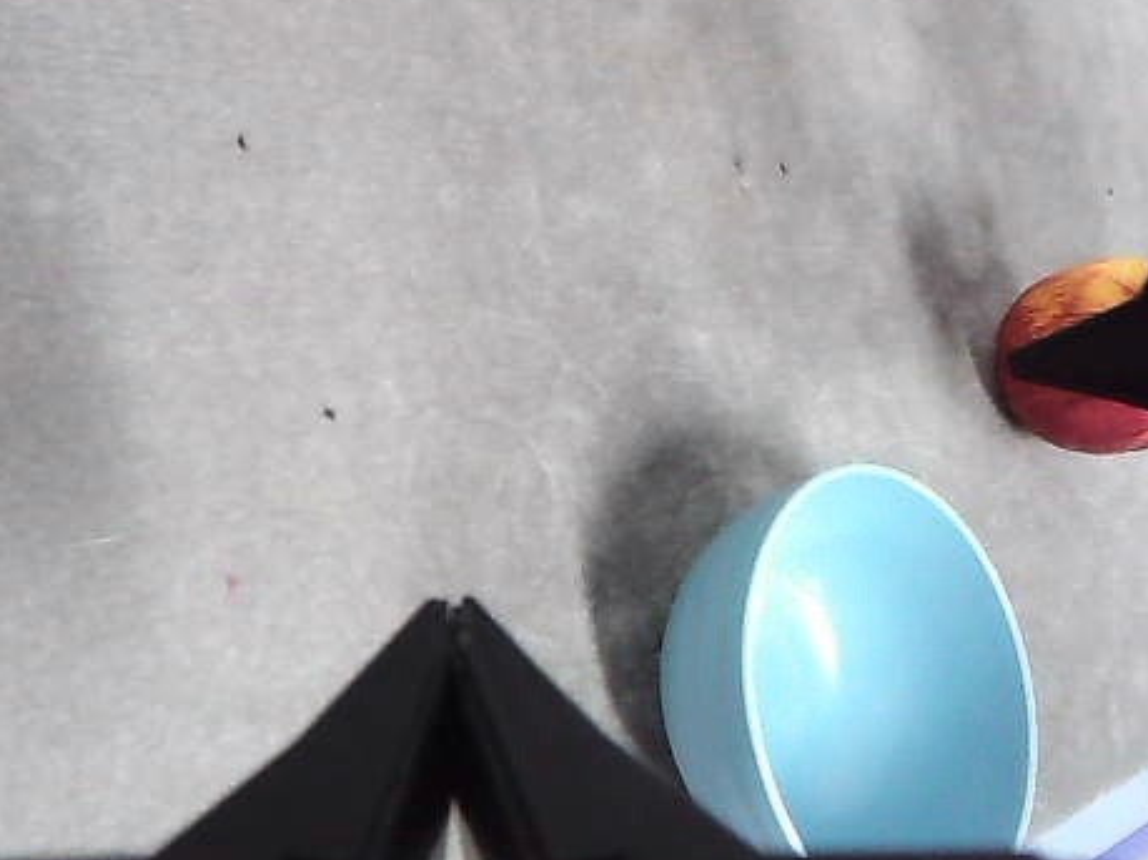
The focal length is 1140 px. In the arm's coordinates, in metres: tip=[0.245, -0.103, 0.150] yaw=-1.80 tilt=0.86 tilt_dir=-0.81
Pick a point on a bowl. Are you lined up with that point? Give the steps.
Bowl: pixel (858, 668)
Spot straight below the gripper: (85, 739)
Error right in the picture ≈ 0.240 m
Error up in the picture ≈ 0.027 m
Picture right, in the arm's axes = (cos(yaw), sin(yaw)) = (cos(-1.80), sin(-1.80)) = (-0.227, -0.974)
Picture up, in the arm's axes = (-sin(yaw), cos(yaw)) = (0.974, -0.227)
Move = error right * picture right + error up * picture up = 0.240 * (-0.227, -0.974) + 0.027 * (0.974, -0.227) = (-0.028, -0.240) m
New position = tip + move = (0.245, -0.103) + (-0.028, -0.240) = (0.217, -0.343) m
Length of the move = sqrt((-0.028)^2 + (-0.240)^2) = 0.242 m
Lined up (within 0.02 m)? 0.242 >= 0.02, so no
